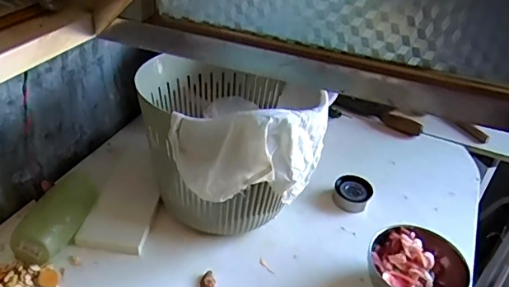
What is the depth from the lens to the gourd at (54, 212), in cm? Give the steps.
Opposite edges: (90, 177), (20, 260)
Actual size across the line of sight ≈ 16.4 cm
Apparent size = sqrt((90 - 20)^2 + (260 - 177)^2) = 109 px
Focal length ≈ 470 px
Depth = focal length * actual size / apparent size = 470 * 16.4 / 109 = 70.7 cm
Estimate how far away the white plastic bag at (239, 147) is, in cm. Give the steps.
Opposite edges: (171, 149), (327, 127)
Actual size across the line of sight ≈ 21.5 cm
Apparent size = sqrt((327 - 171)^2 + (149 - 127)^2) = 158 px
Depth = focal length * actual size / apparent size = 470 * 21.5 / 158 = 64.0 cm
